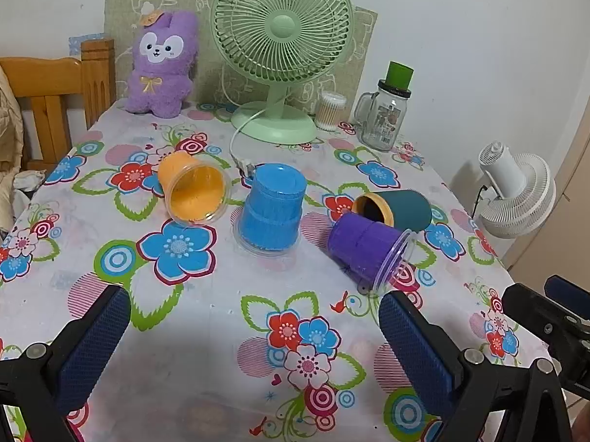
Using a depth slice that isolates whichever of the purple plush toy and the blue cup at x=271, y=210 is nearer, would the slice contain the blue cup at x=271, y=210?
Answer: yes
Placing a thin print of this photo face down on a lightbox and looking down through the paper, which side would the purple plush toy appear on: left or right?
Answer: right
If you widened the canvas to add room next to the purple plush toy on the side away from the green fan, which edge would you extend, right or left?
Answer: left
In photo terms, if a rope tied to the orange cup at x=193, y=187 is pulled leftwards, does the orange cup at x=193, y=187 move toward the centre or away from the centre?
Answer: away from the centre
